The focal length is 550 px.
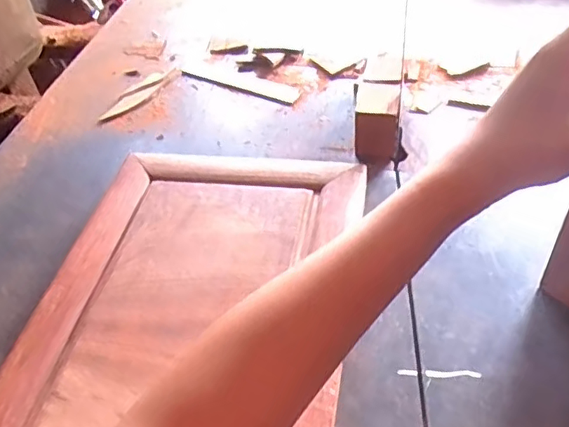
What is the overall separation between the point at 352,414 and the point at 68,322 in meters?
0.225

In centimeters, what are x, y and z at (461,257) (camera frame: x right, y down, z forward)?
(15.2, 3.8, 47.4)

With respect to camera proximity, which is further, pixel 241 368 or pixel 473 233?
pixel 473 233

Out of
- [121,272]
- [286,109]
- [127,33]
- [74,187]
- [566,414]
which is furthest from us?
[127,33]

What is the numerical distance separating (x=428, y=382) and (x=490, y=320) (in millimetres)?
74

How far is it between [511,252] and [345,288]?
0.234 m

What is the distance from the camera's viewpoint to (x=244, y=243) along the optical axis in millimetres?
462

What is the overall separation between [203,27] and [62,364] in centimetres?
57.0

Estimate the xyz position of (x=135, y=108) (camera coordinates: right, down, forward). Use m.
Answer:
(-0.183, -0.128, 0.678)

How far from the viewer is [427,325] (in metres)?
0.426

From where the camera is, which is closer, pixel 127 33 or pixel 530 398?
pixel 530 398

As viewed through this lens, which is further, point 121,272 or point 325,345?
point 121,272

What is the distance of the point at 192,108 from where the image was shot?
0.666m

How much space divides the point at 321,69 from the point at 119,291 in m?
0.402

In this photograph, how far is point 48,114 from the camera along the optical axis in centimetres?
68.1

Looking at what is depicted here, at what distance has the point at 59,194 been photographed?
569mm

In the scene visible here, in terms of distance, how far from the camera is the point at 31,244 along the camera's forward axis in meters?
0.530

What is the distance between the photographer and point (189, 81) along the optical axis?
0.711 metres

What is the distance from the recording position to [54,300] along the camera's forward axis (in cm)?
43.8

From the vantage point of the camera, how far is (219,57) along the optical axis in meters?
0.744

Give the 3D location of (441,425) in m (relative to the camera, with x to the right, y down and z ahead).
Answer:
(0.106, 0.143, 0.370)

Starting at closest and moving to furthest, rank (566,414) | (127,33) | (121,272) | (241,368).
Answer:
(241,368), (566,414), (121,272), (127,33)

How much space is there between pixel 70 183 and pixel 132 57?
0.267 m
